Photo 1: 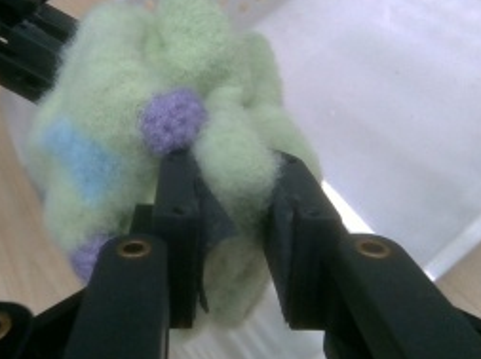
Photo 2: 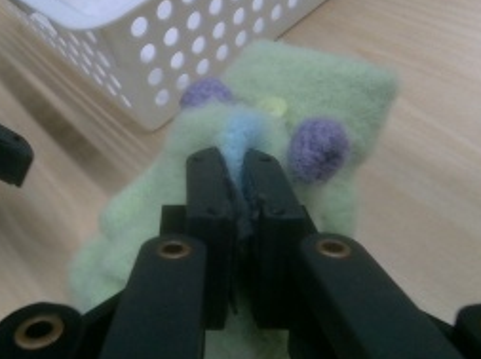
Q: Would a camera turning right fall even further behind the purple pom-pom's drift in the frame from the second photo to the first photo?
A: yes
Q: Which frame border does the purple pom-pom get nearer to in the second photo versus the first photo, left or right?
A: right
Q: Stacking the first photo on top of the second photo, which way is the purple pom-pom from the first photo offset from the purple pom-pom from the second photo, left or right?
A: left
